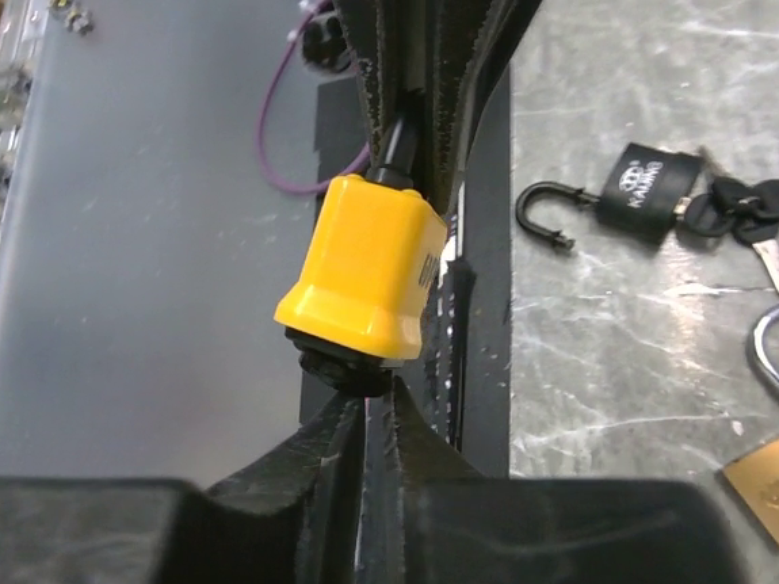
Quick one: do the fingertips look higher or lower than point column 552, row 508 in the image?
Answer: Higher
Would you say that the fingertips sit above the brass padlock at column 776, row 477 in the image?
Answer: Yes
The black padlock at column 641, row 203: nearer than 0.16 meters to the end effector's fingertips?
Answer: No
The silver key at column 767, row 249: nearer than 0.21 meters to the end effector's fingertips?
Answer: No
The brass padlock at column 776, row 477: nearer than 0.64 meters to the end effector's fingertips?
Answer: Yes
